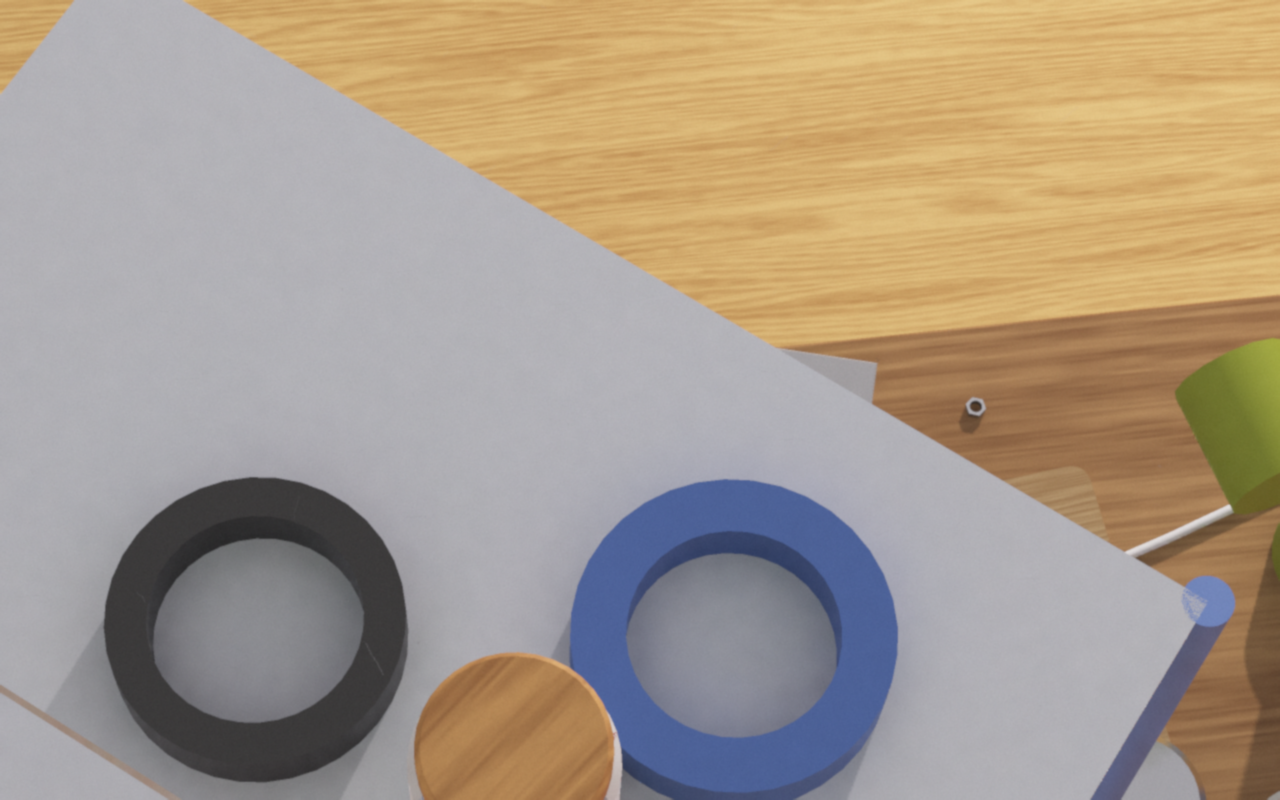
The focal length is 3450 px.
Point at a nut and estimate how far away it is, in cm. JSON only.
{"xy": [977, 402], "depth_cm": 187.8}
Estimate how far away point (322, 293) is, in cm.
128.0
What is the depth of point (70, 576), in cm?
123.6
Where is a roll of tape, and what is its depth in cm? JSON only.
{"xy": [212, 530], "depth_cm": 122.4}
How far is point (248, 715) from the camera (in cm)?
121.9
